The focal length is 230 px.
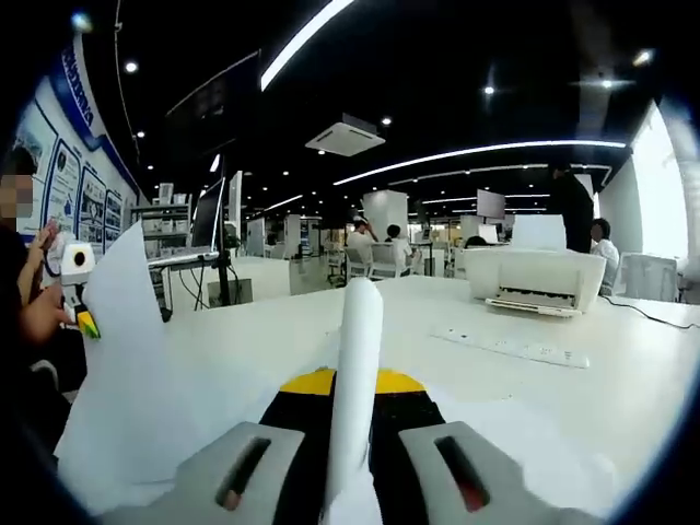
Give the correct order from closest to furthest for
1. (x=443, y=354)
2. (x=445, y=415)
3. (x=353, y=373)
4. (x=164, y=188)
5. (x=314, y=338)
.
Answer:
(x=353, y=373) → (x=445, y=415) → (x=443, y=354) → (x=314, y=338) → (x=164, y=188)

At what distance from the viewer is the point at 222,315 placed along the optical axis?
1.601ft

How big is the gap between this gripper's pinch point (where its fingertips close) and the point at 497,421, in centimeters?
16.0

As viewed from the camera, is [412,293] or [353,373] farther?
[412,293]

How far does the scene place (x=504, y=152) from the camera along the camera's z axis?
134.81 inches

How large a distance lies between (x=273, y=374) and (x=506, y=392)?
0.941 ft

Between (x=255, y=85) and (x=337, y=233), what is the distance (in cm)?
473.0

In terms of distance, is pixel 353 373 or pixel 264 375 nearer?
pixel 353 373

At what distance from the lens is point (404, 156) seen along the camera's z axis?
4227 mm

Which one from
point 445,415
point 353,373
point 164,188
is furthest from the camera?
point 164,188

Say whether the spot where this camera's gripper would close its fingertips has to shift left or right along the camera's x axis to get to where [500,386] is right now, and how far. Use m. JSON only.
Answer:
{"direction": "right", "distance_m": 0.165}

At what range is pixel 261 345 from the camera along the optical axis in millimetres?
351

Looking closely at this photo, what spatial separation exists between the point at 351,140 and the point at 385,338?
3400mm

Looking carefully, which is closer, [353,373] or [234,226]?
[353,373]

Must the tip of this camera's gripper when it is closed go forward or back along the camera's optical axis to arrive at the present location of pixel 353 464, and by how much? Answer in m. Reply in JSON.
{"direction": "back", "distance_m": 0.070}

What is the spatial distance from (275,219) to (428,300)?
522.6 cm

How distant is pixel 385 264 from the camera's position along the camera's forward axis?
3124mm

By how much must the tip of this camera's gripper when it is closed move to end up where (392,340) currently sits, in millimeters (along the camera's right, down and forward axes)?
(59, 72, 248)

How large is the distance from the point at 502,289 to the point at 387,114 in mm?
3204

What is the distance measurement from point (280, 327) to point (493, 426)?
402 millimetres

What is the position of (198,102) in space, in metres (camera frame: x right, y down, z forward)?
(-0.599, -0.645, 0.580)

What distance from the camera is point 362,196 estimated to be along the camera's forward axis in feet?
18.565

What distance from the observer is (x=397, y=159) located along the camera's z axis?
4318mm

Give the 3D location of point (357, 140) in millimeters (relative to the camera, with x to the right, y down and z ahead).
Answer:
(92, -1895, 3117)

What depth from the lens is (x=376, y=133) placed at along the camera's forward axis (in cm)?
298.6

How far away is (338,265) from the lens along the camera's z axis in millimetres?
5067

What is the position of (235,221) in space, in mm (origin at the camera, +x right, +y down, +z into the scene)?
(-1759, -680, 3167)
